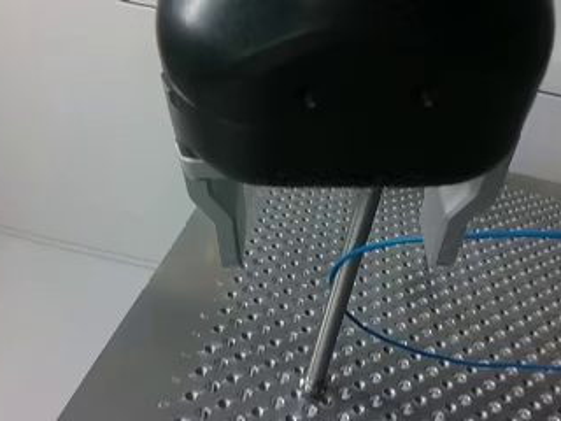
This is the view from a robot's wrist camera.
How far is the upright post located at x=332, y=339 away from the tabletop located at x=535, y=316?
Roughly 0.228m in a straight line.
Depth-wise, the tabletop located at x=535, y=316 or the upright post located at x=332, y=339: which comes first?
That's the upright post.
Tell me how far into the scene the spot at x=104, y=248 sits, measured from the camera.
The depth is 1.493m.
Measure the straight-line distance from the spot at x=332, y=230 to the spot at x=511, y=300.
It comes to 0.171m.
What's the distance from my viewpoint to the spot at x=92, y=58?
Close to 1.233m.
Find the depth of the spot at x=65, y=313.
The depth is 1.327m.
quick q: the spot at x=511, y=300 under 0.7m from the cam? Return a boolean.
true
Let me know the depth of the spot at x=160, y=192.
The depth is 1.379m.
